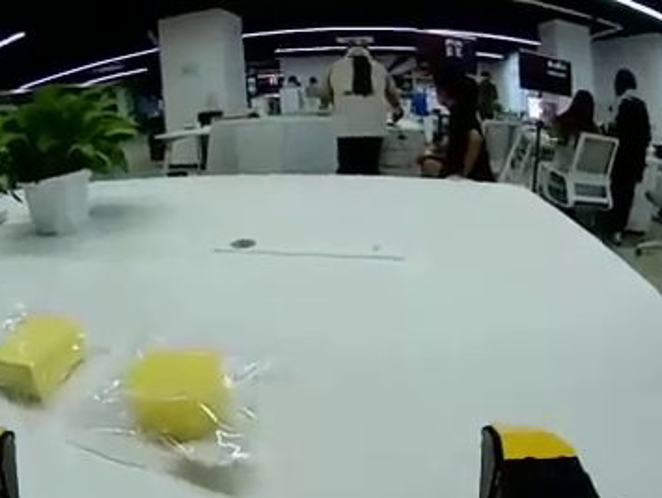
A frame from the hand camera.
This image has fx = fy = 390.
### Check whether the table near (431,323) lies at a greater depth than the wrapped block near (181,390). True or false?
true

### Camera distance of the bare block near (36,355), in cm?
approx. 25.7 centimetres

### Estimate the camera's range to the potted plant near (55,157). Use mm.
approx. 629 millimetres

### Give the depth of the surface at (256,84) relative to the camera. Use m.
approx. 5.170 metres

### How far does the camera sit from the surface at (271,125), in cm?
approx. 123.2 centimetres

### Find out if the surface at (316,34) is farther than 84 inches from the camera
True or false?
true

